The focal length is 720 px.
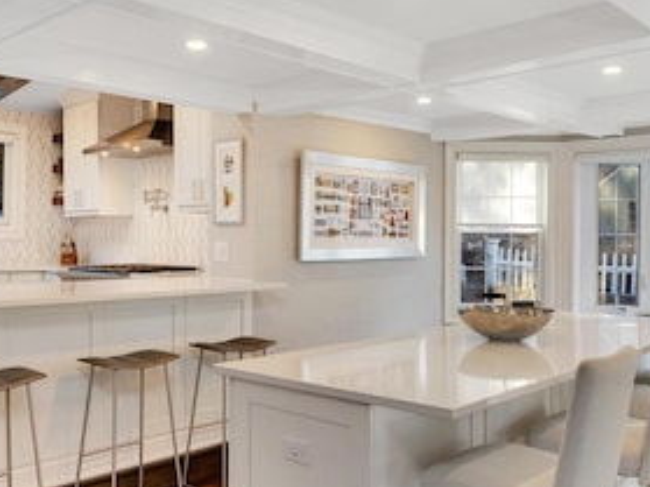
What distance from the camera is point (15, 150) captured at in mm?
6556

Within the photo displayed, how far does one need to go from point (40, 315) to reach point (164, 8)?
1.61m

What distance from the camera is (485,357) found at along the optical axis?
2673 mm

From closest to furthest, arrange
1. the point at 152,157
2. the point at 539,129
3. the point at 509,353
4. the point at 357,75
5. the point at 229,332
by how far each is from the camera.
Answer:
the point at 509,353 < the point at 357,75 < the point at 229,332 < the point at 539,129 < the point at 152,157

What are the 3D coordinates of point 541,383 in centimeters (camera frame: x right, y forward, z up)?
(66, 225, -43)

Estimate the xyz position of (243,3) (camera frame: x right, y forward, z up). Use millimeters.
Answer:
(-323, 2764, 944)

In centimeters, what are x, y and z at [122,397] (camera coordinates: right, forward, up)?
(-104, 366, -78)

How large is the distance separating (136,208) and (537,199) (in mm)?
3449

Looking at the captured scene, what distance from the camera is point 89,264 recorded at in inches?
263

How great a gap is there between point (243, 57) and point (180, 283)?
4.49ft

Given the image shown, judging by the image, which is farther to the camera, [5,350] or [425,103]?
[425,103]

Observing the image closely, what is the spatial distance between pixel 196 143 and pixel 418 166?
173 cm

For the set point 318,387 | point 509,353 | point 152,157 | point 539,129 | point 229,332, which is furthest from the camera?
point 152,157

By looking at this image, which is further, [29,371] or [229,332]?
[229,332]

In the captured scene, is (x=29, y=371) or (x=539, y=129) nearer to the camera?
(x=29, y=371)

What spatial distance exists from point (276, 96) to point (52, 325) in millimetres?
1872

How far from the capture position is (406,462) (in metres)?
2.23

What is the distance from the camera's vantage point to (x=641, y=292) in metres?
5.63

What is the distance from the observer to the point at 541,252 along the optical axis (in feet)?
19.2

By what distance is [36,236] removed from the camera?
675 centimetres

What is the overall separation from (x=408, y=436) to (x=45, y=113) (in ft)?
18.8

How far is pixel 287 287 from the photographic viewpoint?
14.9ft

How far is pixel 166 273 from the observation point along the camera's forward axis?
5.53 m
